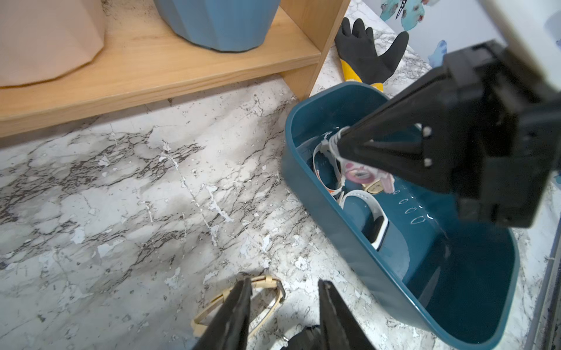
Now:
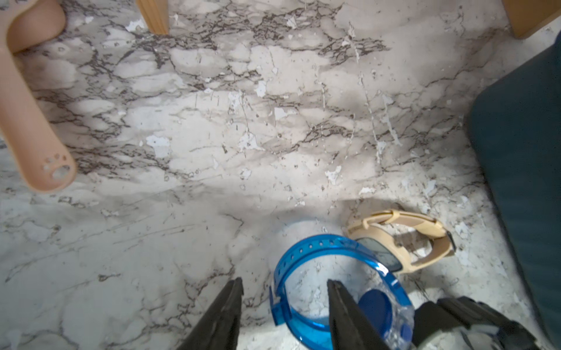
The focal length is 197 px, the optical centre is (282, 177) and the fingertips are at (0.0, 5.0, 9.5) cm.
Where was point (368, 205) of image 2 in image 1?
[214, 288]
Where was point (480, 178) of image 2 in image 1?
[304, 214]
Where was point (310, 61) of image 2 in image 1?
[129, 187]
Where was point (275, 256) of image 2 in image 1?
out of view
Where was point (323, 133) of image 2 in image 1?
[155, 246]
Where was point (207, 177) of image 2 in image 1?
out of view
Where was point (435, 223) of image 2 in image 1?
[265, 280]
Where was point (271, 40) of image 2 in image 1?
[84, 185]
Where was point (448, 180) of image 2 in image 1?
[279, 228]
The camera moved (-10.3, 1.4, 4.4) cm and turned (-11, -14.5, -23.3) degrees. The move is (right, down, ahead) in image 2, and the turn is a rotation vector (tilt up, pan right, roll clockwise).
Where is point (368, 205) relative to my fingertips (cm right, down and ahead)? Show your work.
Same point in image 1: (214, 288)
Lens distortion: small
With the camera's turn undone = (214, 288) rotated by (11, 14.5, 23.3) degrees = (242, 217)
Shift in x = 242 - 368 = -126 px
Pixels from centre = 242 - 282 = -40 px
Depth = (focal length * move right - pixels from centre * move ahead) / shift = (197 * (-10.3) - (-40) * 4.4) / (-126) = (-2029.1 - (-176)) / (-126) = -1853.1 / (-126) = 14.7 cm
Right of the camera ~ 6.4 cm
Down from the camera ~ 1.9 cm
Offset = (right, down, depth) - fingertips = (6.4, 1.9, 14.7) - (0.0, 5.0, 9.5) = (6.4, -3.1, 5.2) cm
Between the fingers? no
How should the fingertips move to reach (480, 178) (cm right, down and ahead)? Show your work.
Same point in image 1: (304, 214)
Lens distortion: small
With the camera's turn undone = (304, 214) rotated by (11, 14.5, 23.3) degrees = (345, 194)
Shift in x = 345 - 480 = -135 px
Pixels from centre = 345 - 282 = 63 px
Depth = (focal length * move right - pixels from centre * move ahead) / shift = (197 * (-10.3) - 63 * 4.4) / (-135) = (-2029.1 - 277.2) / (-135) = -2306.3 / (-135) = 17.1 cm
Right of the camera = (x - centre x) * depth / focal length = (480 - 282) * 17.1 / 197 = 17.2 cm
Down from the camera = (y - centre y) * depth / focal length = (178 - 177) * 17.1 / 197 = 0.1 cm
Offset = (right, down, depth) - fingertips = (17.2, 0.1, 17.1) - (0.0, 5.0, 9.5) = (17.2, -4.9, 7.6) cm
Between the fingers? no
